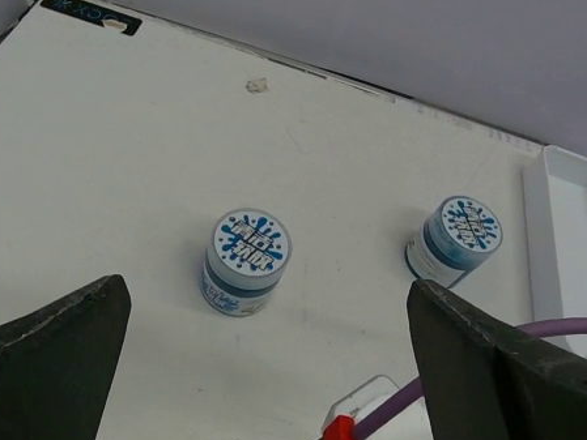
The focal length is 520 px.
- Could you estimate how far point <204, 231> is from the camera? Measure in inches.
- Around 18.5 inches.
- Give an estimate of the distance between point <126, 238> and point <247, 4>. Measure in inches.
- Around 13.3 inches.
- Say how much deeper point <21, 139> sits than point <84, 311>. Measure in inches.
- Around 14.0 inches.
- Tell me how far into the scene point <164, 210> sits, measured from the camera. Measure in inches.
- Around 18.5 inches.
